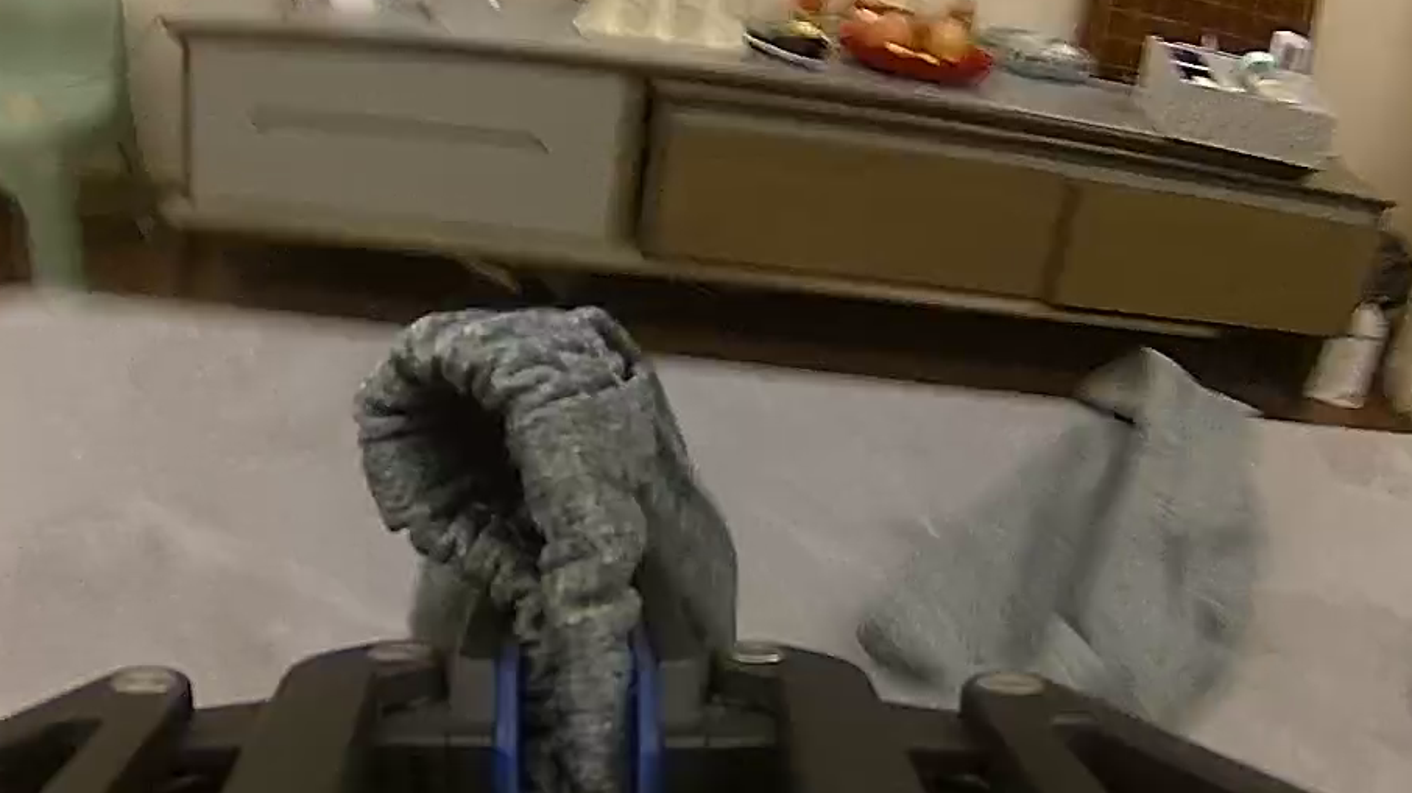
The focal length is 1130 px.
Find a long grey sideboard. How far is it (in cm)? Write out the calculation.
Position in the image: (483, 130)
Opposite edges: (758, 282), (780, 63)
Size in pixels = sqrt((780 - 758)**2 + (282 - 63)**2) = 220 px
Physical size ~ 30.1 cm
Distance = focal length * physical size / size in pixels = 1130 * 30.1 / 220 = 154.6 cm
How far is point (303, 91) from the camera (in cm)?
150.8
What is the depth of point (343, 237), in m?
1.58
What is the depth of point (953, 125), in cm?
143.6
